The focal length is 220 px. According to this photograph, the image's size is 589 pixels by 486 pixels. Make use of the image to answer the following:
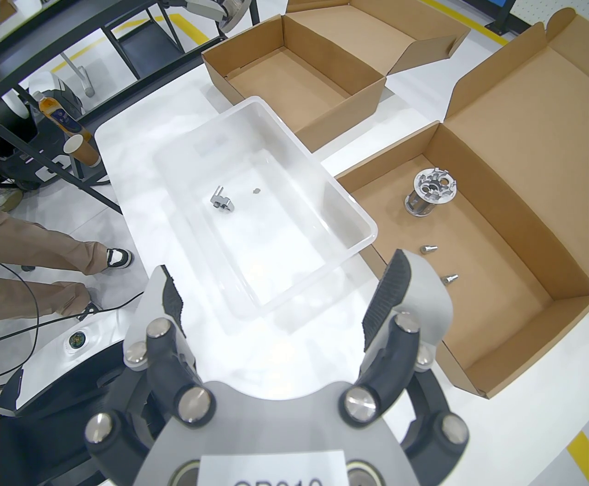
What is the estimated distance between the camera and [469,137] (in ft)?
1.009

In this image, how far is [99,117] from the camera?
794 mm

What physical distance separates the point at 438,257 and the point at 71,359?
35.46 inches

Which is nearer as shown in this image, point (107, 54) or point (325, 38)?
point (325, 38)

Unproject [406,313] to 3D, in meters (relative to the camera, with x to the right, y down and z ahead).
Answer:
(0.041, 0.026, 0.078)

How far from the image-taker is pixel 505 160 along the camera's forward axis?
0.287m

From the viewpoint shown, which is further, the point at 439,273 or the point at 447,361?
the point at 439,273

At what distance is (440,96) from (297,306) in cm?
157.9

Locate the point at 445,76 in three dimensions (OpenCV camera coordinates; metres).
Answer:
(0.969, -1.028, 1.280)

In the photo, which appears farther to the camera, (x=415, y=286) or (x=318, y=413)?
(x=415, y=286)

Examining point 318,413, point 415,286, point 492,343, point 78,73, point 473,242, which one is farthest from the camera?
point 78,73

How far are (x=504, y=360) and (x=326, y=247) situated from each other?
26.3 cm

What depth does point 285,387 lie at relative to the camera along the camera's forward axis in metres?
0.298

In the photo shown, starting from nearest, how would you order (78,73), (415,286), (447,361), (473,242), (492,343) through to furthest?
(415,286) < (447,361) < (492,343) < (473,242) < (78,73)

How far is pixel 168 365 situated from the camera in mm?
68

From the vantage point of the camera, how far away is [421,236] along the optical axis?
0.341 m

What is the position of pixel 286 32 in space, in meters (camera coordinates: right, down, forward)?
(-0.008, -0.496, 0.497)

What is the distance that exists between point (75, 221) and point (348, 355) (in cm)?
161.5

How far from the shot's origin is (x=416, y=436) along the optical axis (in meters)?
0.064

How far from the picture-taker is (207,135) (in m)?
0.363

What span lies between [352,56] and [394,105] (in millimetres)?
127

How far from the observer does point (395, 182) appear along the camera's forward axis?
37.5 cm

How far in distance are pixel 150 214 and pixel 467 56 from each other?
81.31 inches
